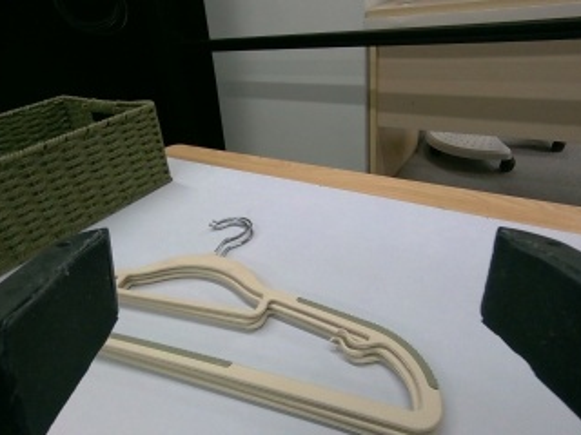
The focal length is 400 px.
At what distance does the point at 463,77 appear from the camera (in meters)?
1.351

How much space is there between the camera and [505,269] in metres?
0.092

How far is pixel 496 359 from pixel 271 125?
61.25 inches

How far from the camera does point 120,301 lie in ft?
1.183

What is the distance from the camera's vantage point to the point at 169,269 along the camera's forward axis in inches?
15.04

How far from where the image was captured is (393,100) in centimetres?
150.8

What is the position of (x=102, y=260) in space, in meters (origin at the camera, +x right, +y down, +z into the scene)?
(-0.039, 0.009, 0.080)

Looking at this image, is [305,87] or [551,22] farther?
[305,87]

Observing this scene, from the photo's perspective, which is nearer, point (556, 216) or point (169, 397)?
point (169, 397)

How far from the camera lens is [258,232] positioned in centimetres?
44.4

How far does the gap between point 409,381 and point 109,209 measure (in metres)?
0.421

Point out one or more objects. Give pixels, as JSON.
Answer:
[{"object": "hanger", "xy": [269, 318]}]

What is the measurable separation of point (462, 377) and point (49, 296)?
0.890 feet

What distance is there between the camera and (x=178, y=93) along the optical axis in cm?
146.0

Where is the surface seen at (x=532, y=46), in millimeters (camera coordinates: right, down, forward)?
(717, -510, 1217)

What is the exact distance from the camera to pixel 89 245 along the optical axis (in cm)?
7.6

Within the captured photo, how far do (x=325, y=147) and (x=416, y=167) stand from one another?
20.35 inches

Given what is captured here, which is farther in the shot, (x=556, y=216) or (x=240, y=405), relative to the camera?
(x=556, y=216)
